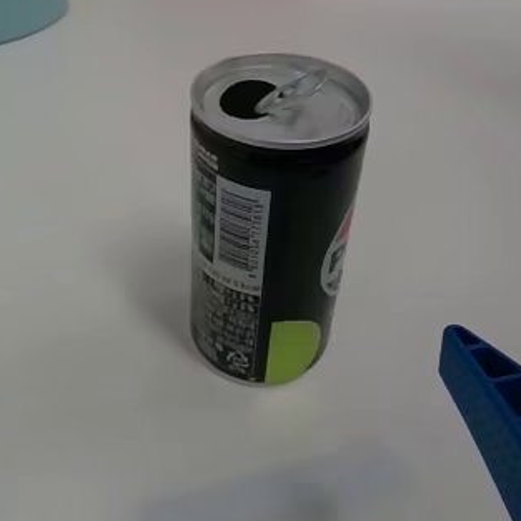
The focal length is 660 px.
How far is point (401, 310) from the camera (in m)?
0.256
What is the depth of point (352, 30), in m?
0.469
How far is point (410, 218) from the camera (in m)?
0.299
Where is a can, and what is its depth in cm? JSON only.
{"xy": [275, 168], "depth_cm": 17.5}
